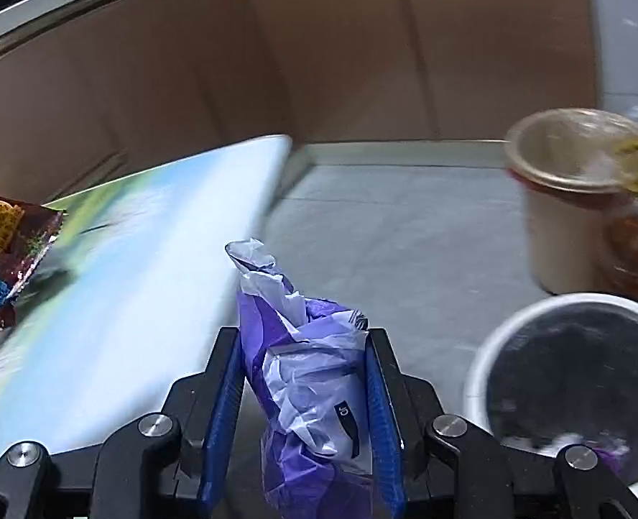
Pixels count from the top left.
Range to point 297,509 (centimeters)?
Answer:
9.7 cm.
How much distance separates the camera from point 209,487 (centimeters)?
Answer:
7.1 cm.
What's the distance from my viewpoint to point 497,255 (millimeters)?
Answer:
907 mm.
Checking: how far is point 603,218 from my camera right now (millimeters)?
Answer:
566 mm.
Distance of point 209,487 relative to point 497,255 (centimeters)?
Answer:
93.1 cm.
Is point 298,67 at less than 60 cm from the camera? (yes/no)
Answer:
No.
